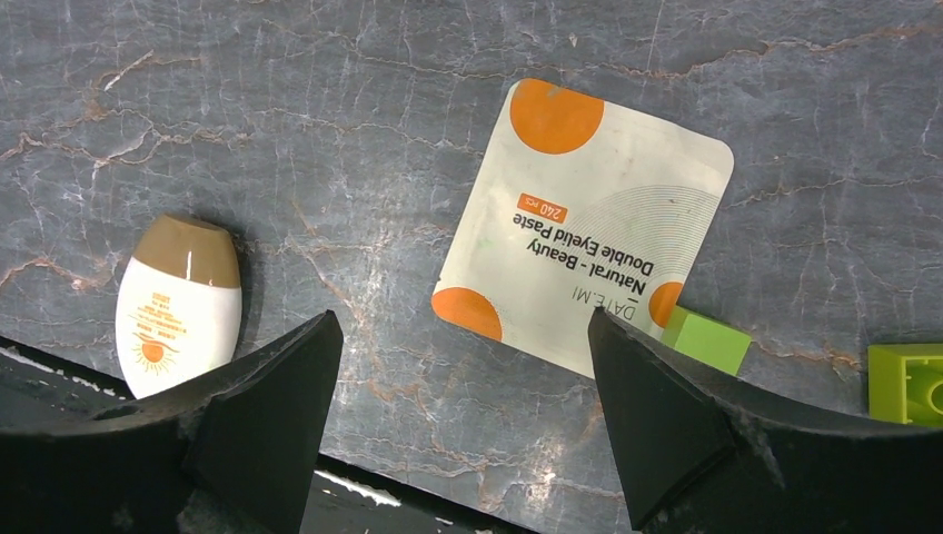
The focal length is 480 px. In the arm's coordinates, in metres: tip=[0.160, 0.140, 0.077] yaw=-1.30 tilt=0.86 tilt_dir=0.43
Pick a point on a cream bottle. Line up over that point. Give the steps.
Cream bottle: pixel (178, 314)
Spot straight below the gripper: (492, 299)
Gap right in the picture ≈ -0.141 m
Gap up in the picture ≈ -0.008 m
Picture right, in the arm's axes = (cos(yaw), sin(yaw)) = (cos(-1.30), sin(-1.30)) = (0.267, -0.964)
Picture up, in the arm's axes = (-sin(yaw), cos(yaw)) = (0.964, 0.267)
Move = gap right * picture right + gap up * picture up = -0.141 * (0.267, -0.964) + (-0.008) * (0.964, 0.267) = (-0.045, 0.134) m
Target = tip + move = (0.160, 0.140) + (-0.045, 0.134) = (0.115, 0.274) m
Length of the move = sqrt((-0.045)^2 + 0.134^2) = 0.141 m
Lined up before the move (within 0.02 m)? 0.141 >= 0.02, so no
